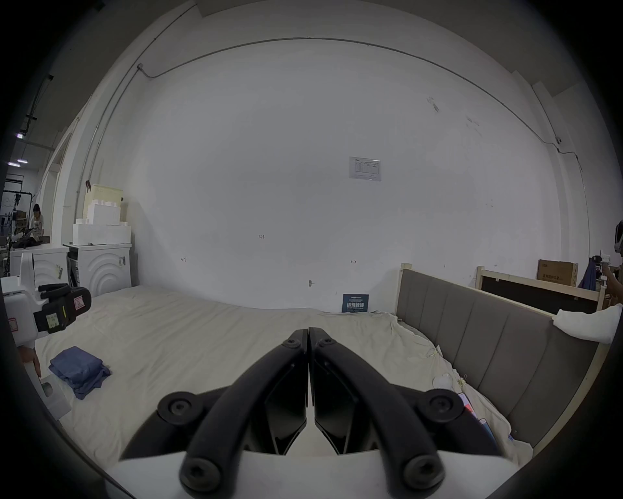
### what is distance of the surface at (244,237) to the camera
around 1178 millimetres

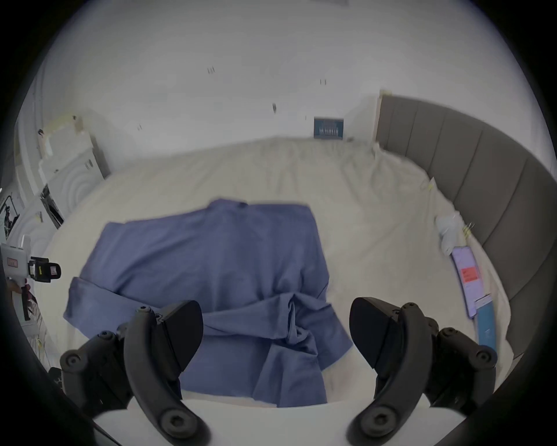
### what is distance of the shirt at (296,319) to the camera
around 190 millimetres

